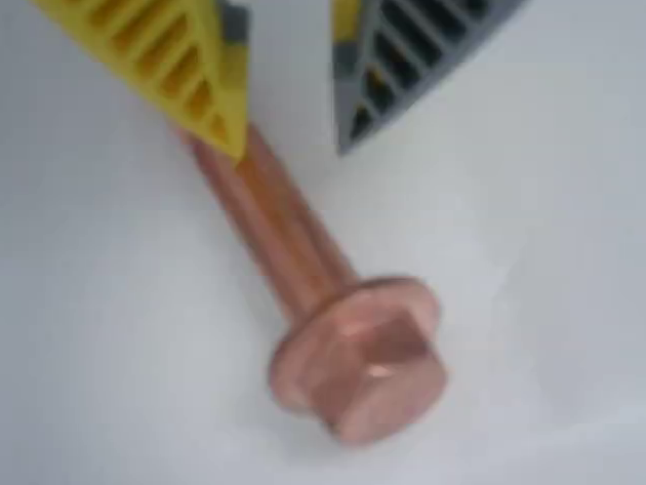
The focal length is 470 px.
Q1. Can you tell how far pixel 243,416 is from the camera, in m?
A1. 0.151

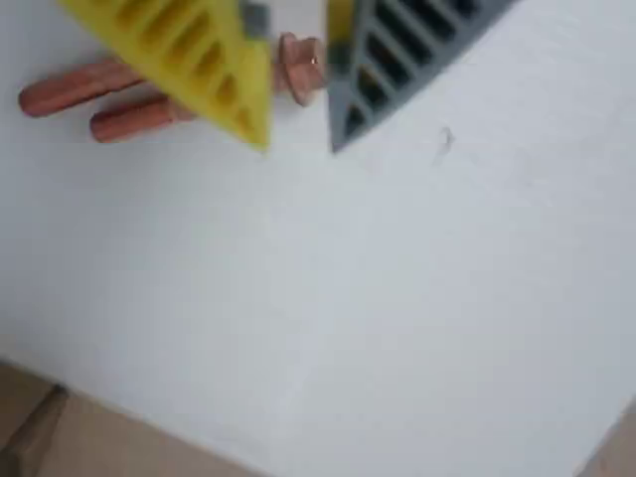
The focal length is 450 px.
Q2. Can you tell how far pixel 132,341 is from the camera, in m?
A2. 0.251

